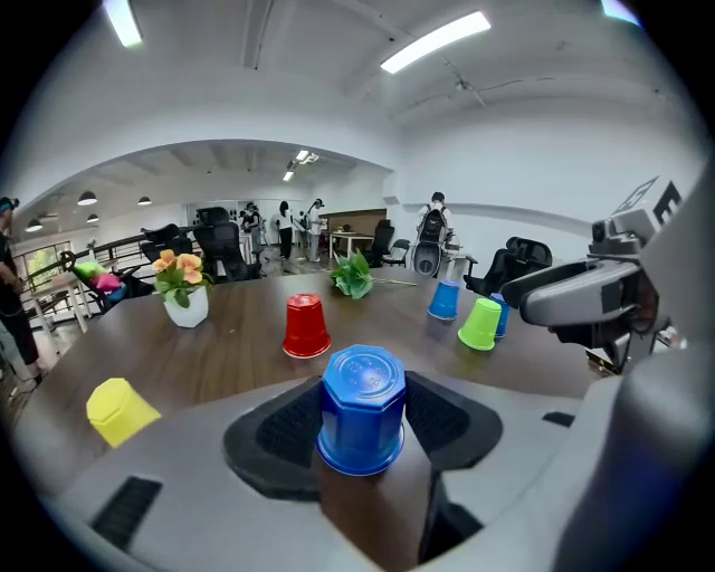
the spot at x=282, y=268 behind the spot at x=211, y=221 (depth):
2.32 metres.
more distant of the spot at x=399, y=326 / the spot at x=241, y=336:
The spot at x=399, y=326.
the spot at x=410, y=232 range from camera:
2.99 metres.
depth at the spot at x=398, y=158:
2.67 metres.
camera depth of the spot at x=411, y=201:
2.76 metres.
